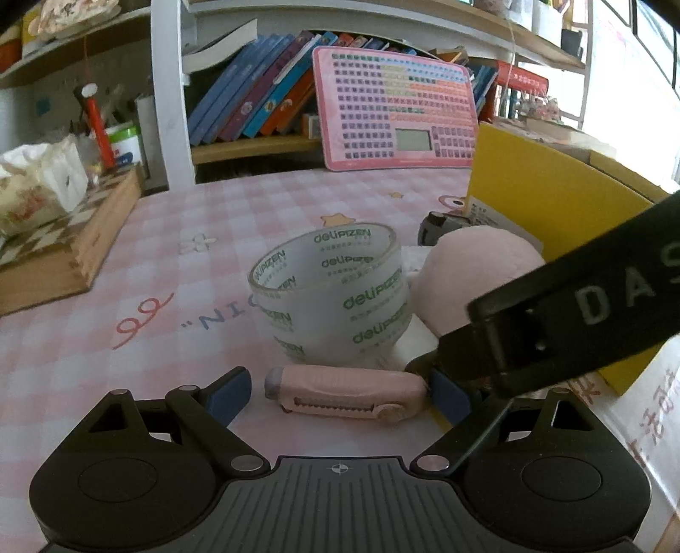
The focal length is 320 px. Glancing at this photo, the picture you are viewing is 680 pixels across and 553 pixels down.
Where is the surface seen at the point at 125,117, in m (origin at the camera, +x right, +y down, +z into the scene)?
(-0.395, -0.323, 0.415)

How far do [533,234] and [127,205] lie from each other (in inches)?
17.48

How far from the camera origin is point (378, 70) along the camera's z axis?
42.4cm

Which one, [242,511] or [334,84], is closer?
[242,511]

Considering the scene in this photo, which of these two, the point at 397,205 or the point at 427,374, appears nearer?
the point at 427,374

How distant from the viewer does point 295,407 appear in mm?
145

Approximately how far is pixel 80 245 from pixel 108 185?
0.491ft

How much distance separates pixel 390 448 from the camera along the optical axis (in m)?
0.135

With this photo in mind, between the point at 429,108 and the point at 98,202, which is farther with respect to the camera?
the point at 429,108

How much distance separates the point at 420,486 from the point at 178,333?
0.596ft

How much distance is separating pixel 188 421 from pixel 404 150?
500 mm

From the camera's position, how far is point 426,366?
0.482ft

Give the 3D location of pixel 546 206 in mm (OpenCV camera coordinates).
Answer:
(148, -63, 187)

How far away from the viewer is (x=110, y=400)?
74mm

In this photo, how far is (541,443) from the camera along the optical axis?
58 mm

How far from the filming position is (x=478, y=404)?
0.298 ft

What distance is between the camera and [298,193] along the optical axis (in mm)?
375

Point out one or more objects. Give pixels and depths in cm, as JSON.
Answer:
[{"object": "pink utility knife", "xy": [347, 393], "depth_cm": 13.7}]
